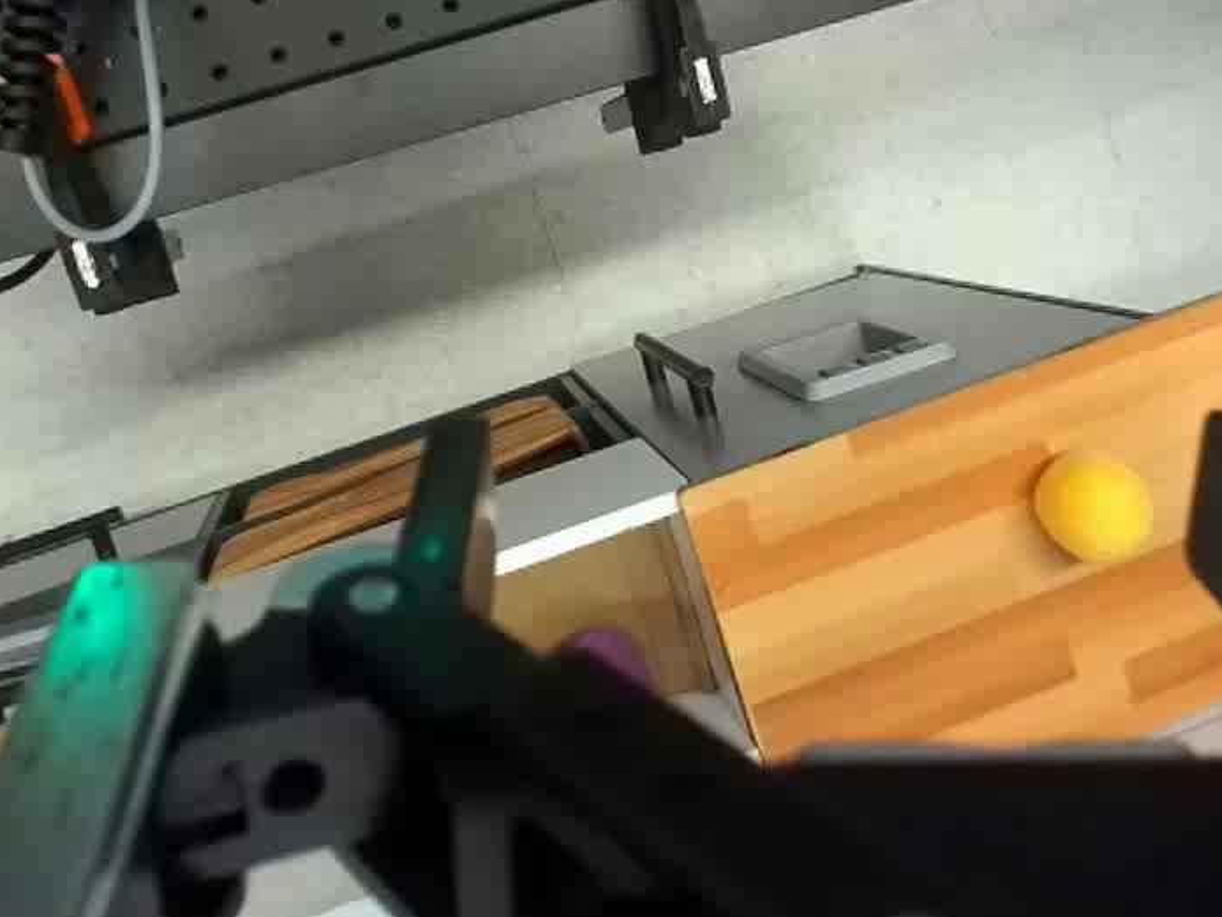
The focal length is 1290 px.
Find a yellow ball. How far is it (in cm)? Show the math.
Location: (1094, 506)
Edge pixels: (1034, 506), (1150, 506)
Apparent size = 1150 - 1034 = 116 px
Physical size ≈ 6.1 cm
Depth = focal length * physical size / apparent size = 1290 * 6.1 / 116 = 67.8 cm
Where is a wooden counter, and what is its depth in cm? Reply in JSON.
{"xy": [898, 607], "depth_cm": 74.4}
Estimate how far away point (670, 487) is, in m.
0.75
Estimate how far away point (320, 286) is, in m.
1.25
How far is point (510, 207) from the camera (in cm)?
127.1
